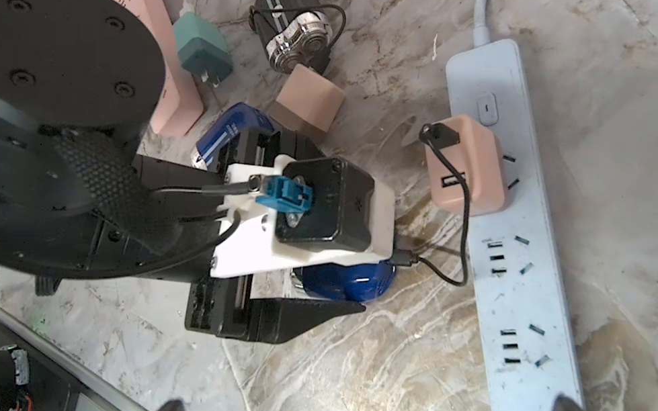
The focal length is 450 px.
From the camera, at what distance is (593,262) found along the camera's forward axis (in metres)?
0.236

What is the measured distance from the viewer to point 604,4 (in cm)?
24.4

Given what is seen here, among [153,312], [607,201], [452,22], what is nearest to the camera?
[607,201]

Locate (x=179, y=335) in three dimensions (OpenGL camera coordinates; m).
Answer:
(-0.123, -0.100, -0.402)

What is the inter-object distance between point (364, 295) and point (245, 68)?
8.72 inches

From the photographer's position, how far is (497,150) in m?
0.234

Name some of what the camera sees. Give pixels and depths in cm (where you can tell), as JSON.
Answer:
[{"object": "black shaver", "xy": [292, 28], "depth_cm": 33.1}, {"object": "pink adapter", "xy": [484, 180], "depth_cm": 20.7}, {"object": "loose pink cube", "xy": [309, 100], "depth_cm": 32.3}, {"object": "green plug", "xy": [202, 49], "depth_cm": 37.9}, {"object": "pink strip", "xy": [145, 11]}]

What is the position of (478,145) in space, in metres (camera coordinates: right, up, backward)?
(0.072, 0.027, -0.210)

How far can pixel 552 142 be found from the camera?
0.831 ft

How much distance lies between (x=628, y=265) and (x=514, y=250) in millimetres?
60

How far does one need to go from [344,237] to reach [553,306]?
122 mm

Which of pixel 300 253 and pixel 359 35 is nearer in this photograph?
pixel 300 253

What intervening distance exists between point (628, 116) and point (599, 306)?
0.322ft

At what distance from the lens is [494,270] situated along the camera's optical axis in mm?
241

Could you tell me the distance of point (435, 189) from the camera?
8.43 inches

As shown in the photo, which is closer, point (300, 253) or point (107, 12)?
point (107, 12)

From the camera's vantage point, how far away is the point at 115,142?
152 millimetres

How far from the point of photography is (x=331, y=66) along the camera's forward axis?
349mm
